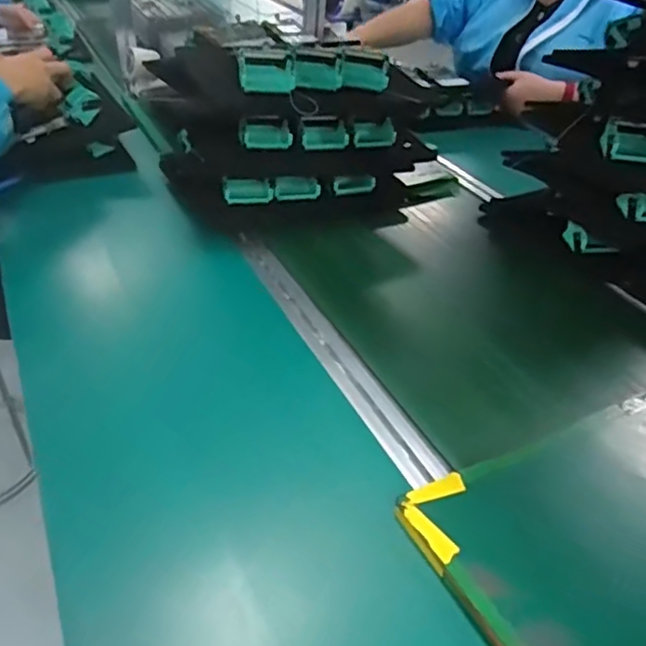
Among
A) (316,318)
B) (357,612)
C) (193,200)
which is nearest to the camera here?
(357,612)

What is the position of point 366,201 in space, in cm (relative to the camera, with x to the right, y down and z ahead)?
(7.2, -20.3, 101.4)

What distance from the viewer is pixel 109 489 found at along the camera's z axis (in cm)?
65.5

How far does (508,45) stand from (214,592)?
4.275 feet

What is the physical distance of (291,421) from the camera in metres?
0.725

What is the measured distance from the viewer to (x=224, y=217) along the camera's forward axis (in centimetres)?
94.6

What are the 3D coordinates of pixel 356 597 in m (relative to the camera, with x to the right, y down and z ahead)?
(0.038, 0.308, 0.681)

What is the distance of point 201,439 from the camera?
69.7cm

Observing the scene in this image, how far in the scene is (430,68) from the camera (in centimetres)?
142.2

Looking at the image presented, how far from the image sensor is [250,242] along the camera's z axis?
3.023 feet

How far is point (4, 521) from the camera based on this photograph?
1366mm

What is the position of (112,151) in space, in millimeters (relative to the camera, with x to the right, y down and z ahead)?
(-378, -308, 1090)

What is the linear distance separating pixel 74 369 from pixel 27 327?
80 millimetres

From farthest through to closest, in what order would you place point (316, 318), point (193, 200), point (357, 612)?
point (193, 200)
point (316, 318)
point (357, 612)

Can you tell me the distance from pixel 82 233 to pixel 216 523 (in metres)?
0.498

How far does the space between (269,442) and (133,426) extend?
157mm

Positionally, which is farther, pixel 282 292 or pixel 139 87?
pixel 139 87

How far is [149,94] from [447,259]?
0.830 m

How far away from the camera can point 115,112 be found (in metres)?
1.071

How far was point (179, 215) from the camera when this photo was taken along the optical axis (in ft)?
3.219

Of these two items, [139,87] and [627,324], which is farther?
[139,87]

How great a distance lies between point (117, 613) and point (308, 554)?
0.217 metres

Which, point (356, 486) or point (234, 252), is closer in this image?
point (356, 486)
